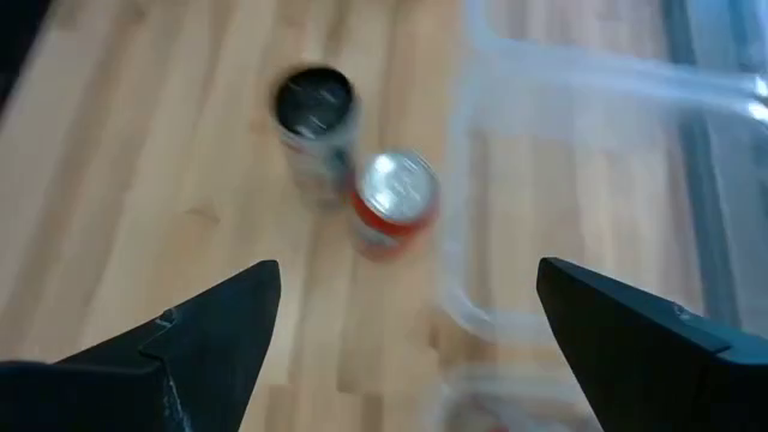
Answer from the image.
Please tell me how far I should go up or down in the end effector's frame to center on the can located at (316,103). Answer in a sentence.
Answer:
For the arm to point straight at the can located at (316,103), its up/down shift in the tool frame is 0.035 m up.
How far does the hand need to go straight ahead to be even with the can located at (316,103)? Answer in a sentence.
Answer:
The approach depth from the fingertips to the can located at (316,103) is about 0.159 m.
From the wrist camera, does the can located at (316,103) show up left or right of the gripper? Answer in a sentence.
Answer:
Aligning the TCP with the can located at (316,103) requires a shift to the left.
